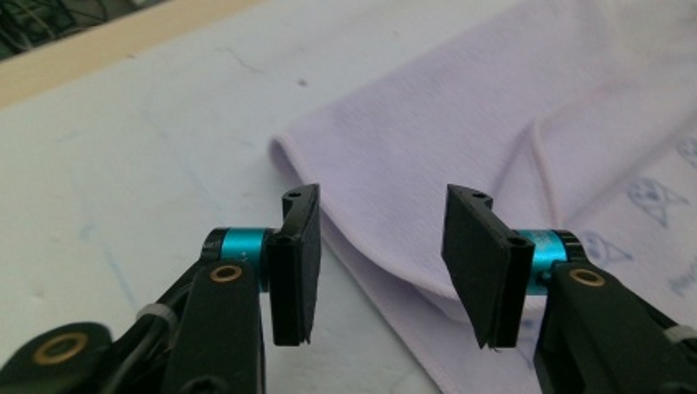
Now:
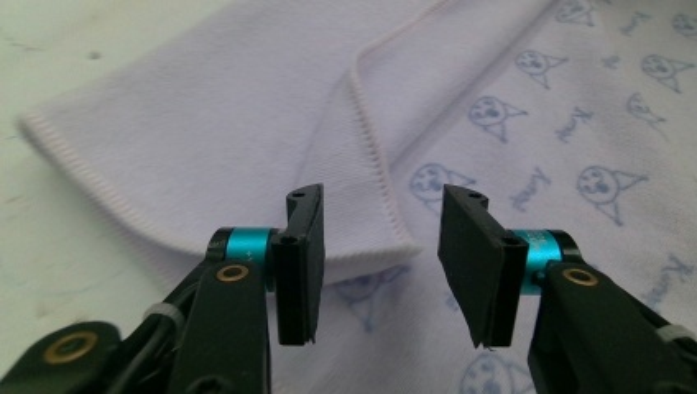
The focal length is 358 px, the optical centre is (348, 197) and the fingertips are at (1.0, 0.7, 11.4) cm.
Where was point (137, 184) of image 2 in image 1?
[345, 203]
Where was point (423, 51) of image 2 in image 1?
[588, 126]
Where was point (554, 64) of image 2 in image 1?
out of view
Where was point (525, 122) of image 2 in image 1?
[685, 210]
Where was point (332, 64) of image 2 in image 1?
[506, 126]
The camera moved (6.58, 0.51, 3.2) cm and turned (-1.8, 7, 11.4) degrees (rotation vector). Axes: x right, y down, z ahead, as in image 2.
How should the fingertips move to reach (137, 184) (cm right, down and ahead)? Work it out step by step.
Same point in image 1: (345, 203)
Lens distortion: small
Corrected for the turn = (345, 203) rotated by (1.8, -7, -11.4) degrees = (301, 197)
Disparity in x = 301 - 137 = 164 px
Pixels from centre = 301 - 348 = -47 px
Depth = (focal length × move right - pixels from centre × move ahead) / disparity = (358 × 6.58 - (-47) × 3.2) / 164 = (2355.64 - (-150.4)) / 164 = 2506.04 / 164 = 15.3 cm
Right of the camera = (x - centre x) × depth / focal length = (137 - 348) × 15.3 / 358 = -9.0 cm
Down from the camera = (y - centre y) × depth / focal length = (184 - 197) × 15.3 / 358 = -0.6 cm
Offset = (right, down, depth) - fingertips = (-9.0, -0.6, 15.3) - (1.0, 0.7, 11.4) = (-10.0, -1.3, 3.9) cm
If I closed now, would that point be between the fingertips? no
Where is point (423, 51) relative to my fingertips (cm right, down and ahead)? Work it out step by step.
Same point in image 1: (588, 126)
Lens distortion: small
Corrected for the turn = (588, 126) rotated by (1.8, -7, -11.4) degrees = (513, 80)
Disparity in x = 513 - 423 = 90 px
Pixels from centre = 513 - 348 = 165 px
Depth = (focal length × move right - pixels from centre × move ahead) / disparity = (358 × 6.58 - 165 × 3.2) / 90 = (2355.64 - 528) / 90 = 1827.64 / 90 = 20.3 cm
Right of the camera = (x - centre x) × depth / focal length = (423 - 348) × 20.3 / 358 = 4.3 cm
Down from the camera = (y - centre y) × depth / focal length = (51 - 197) × 20.3 / 358 = -8.3 cm
Offset = (right, down, depth) - fingertips = (4.3, -8.3, 20.3) - (1.0, 0.7, 11.4) = (3.3, -9.0, 8.9) cm
If I closed now, would that point be between the fingertips? no
